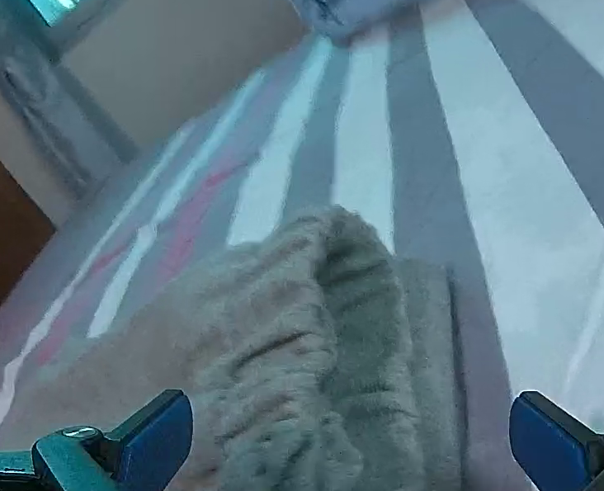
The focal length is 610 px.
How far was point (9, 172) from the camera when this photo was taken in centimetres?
196.4

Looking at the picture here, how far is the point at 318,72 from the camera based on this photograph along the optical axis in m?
0.805

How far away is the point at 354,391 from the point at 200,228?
0.398 m

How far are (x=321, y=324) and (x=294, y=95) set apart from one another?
24.28 inches

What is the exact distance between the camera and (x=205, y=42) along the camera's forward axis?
171.0cm

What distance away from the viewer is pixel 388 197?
382 mm

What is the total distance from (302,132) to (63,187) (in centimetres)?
160.1

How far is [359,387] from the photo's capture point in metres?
0.205

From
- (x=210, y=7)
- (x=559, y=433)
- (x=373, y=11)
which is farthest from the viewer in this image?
(x=210, y=7)

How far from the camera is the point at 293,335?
7.55 inches

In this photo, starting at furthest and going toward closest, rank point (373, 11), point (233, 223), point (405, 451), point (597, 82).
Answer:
point (373, 11) > point (233, 223) > point (597, 82) > point (405, 451)

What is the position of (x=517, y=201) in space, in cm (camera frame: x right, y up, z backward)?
(10.4, 2.1, -28.5)

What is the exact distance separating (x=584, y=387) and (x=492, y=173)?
16.5 cm

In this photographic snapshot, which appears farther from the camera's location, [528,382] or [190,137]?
[190,137]

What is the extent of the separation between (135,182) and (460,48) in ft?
2.532

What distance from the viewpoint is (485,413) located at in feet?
0.663

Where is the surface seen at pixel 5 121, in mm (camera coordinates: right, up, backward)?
(-1006, 415, -1879)

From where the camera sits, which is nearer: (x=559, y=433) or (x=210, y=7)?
(x=559, y=433)

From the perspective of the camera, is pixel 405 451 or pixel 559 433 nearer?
pixel 559 433

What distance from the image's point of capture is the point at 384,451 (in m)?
0.184

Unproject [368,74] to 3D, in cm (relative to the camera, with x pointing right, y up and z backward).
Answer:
(6.8, 18.0, -62.8)

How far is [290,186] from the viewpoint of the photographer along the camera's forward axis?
0.510m

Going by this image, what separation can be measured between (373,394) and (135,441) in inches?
4.37
